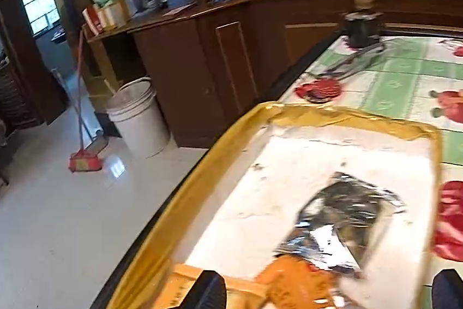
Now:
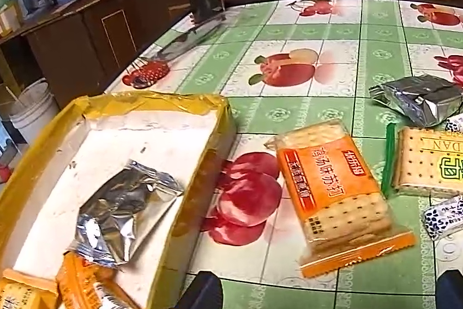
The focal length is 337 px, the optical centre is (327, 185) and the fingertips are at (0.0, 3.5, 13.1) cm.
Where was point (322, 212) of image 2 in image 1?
out of view
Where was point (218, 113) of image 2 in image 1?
[432, 142]
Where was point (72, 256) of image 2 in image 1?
[291, 260]
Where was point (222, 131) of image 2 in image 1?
[440, 159]
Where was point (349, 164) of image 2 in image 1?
out of view
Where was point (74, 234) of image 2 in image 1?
[286, 238]
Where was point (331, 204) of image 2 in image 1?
out of view
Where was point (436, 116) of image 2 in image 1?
out of view
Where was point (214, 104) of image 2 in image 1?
[426, 132]
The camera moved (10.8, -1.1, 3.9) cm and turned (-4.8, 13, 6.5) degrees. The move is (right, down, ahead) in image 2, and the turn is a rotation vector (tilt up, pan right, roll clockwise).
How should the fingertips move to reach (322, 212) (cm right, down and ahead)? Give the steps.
Same point in image 1: out of view, so can't triangulate
Depth: about 20.6 cm
Right of the camera = (x - centre x) * depth / focal length = (322 - 327) * 20.6 / 337 = -0.3 cm
Down from the camera = (y - centre y) * depth / focal length = (212 - 185) * 20.6 / 337 = 1.7 cm
Offset = (right, down, depth) - fingertips = (-0.3, 1.7, 20.6) - (0.0, 3.5, 13.1) = (-0.3, -1.8, 7.5) cm
Between the fingers? no
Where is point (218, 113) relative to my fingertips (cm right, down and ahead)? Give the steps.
Same point in image 1: (432, 142)
Lens distortion: too large to triangulate
Depth: about 24.8 cm
Right of the camera: about -8.5 cm
Down from the camera: about -5.6 cm
Offset = (right, down, depth) - fingertips = (-8.5, -5.6, 24.8) - (0.0, 3.5, 13.1) = (-8.5, -9.1, 11.7) cm
Between the fingers? no
